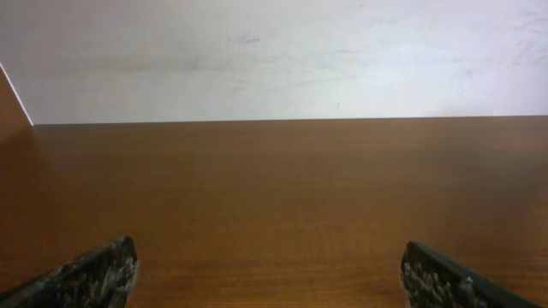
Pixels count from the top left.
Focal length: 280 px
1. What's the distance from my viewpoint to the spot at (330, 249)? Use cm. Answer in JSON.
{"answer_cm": 31.2}
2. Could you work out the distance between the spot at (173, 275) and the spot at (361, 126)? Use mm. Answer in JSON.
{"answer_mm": 460}
